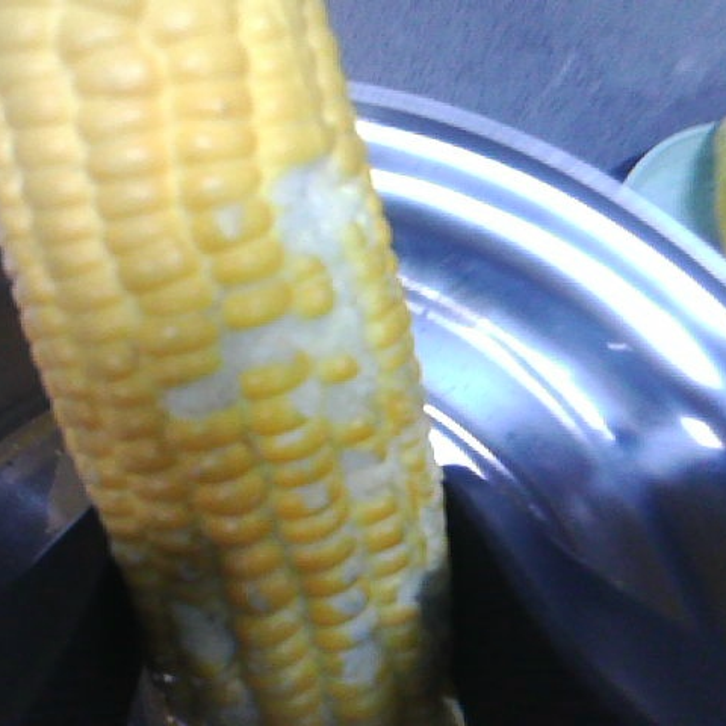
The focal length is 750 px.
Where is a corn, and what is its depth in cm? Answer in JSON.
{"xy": [192, 230], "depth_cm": 7.6}
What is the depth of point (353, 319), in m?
0.08
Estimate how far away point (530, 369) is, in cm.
17.7
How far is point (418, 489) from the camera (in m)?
0.09
